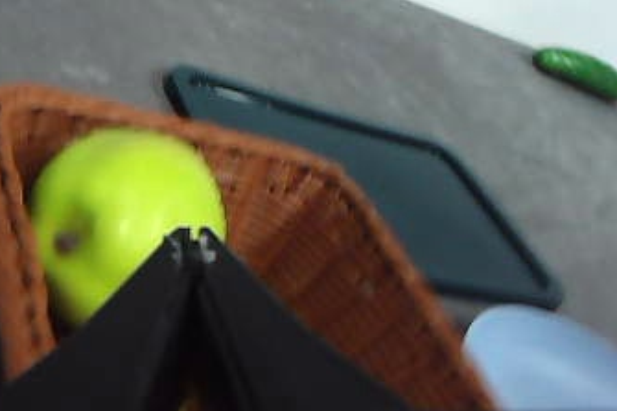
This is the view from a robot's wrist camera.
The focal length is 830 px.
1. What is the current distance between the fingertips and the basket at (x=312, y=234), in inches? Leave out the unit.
11.0
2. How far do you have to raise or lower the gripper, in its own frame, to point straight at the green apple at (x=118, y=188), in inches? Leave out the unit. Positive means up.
-2.3
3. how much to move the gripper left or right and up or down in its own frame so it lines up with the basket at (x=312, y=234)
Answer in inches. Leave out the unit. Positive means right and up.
(2.2, -5.2)
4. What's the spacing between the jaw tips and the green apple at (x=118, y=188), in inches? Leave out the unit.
6.2
